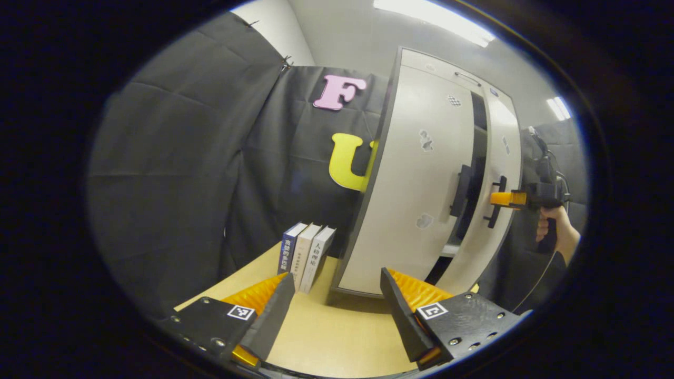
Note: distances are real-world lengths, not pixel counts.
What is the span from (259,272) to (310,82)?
121.2cm

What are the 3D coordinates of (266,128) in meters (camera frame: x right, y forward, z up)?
(-0.393, 0.829, 0.404)

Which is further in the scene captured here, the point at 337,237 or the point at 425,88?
the point at 337,237

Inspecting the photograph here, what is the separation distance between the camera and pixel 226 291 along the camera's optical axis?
39.1 centimetres

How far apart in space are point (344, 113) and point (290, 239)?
78.7 cm

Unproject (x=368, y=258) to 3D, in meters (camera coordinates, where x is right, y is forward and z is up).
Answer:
(0.088, 0.427, -0.208)

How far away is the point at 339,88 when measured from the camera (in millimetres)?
842

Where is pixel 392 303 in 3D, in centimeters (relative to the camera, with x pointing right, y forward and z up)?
(4.2, 9.5, -9.6)

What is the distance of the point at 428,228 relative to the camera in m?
0.392

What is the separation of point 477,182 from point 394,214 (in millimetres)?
556

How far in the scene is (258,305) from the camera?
0.080m

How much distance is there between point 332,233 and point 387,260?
237 mm

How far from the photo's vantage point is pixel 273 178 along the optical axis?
0.867m

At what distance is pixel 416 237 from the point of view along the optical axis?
0.400 metres

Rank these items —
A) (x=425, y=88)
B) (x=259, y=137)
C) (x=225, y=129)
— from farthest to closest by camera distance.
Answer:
(x=259, y=137)
(x=225, y=129)
(x=425, y=88)

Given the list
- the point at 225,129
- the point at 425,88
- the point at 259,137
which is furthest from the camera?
the point at 259,137

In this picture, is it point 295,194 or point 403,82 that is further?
point 295,194

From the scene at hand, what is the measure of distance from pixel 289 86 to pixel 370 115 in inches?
22.05

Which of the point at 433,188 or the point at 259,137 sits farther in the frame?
the point at 259,137

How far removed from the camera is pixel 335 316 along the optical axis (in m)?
0.432

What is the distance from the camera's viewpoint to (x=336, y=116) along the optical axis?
85.6 cm

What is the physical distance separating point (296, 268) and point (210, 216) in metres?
0.530

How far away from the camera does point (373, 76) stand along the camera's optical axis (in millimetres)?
832
